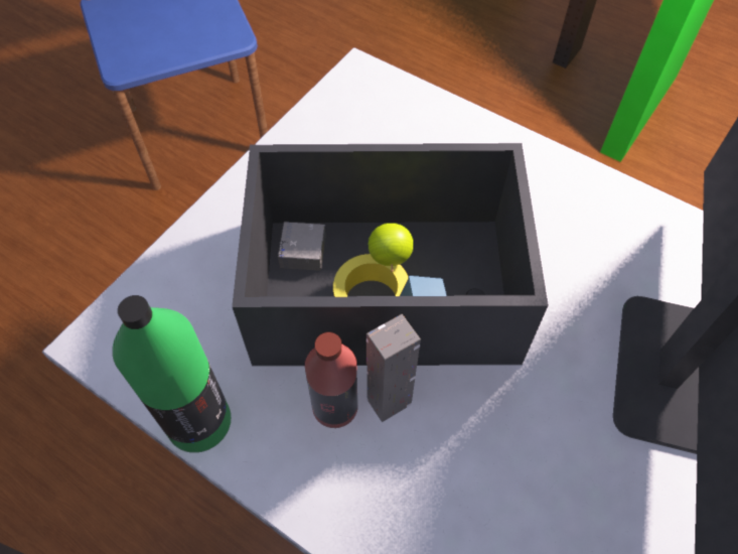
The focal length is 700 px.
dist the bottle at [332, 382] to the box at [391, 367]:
7.3 centimetres
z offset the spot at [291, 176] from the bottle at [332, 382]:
19.6 centimetres
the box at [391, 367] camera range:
80.4 centimetres
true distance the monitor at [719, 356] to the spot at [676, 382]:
11.4 centimetres
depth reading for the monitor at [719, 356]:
84.2 centimetres
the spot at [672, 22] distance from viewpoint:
188.9 centimetres
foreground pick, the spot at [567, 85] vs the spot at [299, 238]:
the spot at [299, 238]
